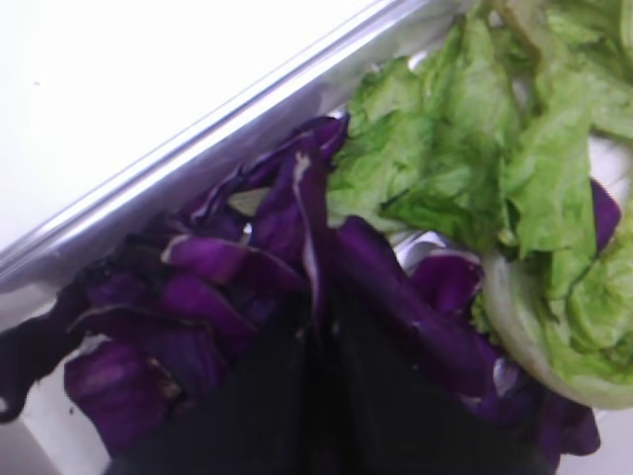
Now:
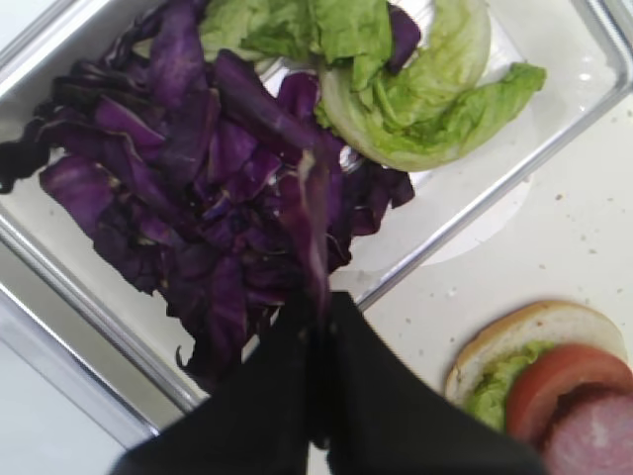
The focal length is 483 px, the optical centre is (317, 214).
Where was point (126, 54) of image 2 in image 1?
[219, 211]
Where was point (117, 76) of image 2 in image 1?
[205, 242]
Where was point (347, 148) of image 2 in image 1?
[503, 360]
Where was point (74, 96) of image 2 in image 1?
[140, 265]
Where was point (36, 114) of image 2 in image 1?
[78, 277]
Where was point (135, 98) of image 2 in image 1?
[223, 273]
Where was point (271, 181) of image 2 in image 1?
hidden
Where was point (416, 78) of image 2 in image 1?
[619, 277]
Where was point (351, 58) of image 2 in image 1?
[549, 253]
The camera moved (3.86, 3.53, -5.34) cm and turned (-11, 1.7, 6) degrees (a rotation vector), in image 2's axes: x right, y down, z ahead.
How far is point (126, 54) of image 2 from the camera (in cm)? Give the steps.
Match in image 1: (219, 211)
Lens distortion: small
With the camera's turn undone = (219, 211) rotated by (11, -1.7, -6) degrees = (197, 128)
Disparity in y = 128 - 54 = 74 px
Pixels from centre = 128 - 214 = -86 px
Depth = (focal length * move down - pixels from centre * move ahead) / disparity = (483 * 3.53 - (-86) * (-5.34)) / 74 = (1704.99 - 459.24) / 74 = 1245.75 / 74 = 16.8 cm
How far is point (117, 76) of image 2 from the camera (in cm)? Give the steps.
Match in image 1: (205, 242)
Lens distortion: small
With the camera's turn undone = (205, 242) rotated by (11, -1.7, -6) degrees = (188, 161)
Disparity in y = 161 - 76 = 85 px
Pixels from centre = 161 - 214 = -53 px
Depth = (focal length * move down - pixels from centre * move ahead) / disparity = (483 * 3.53 - (-53) * (-5.34)) / 85 = (1704.99 - 283.02) / 85 = 1421.97 / 85 = 16.7 cm
